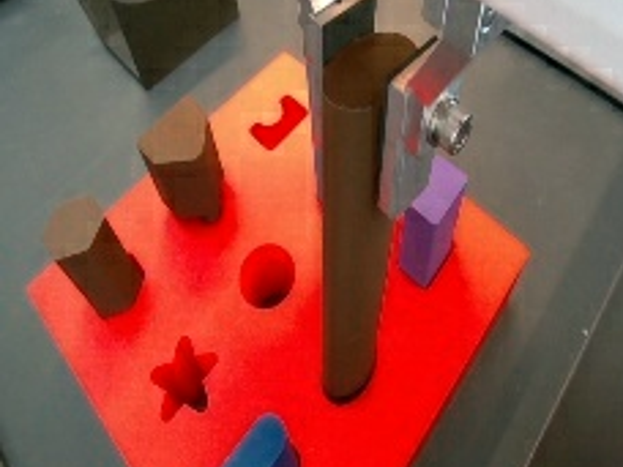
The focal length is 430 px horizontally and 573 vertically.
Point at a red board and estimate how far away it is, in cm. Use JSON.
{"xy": [356, 454], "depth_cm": 22.4}
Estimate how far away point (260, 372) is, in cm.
24.3
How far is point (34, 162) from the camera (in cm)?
38.3
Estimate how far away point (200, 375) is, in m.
0.257
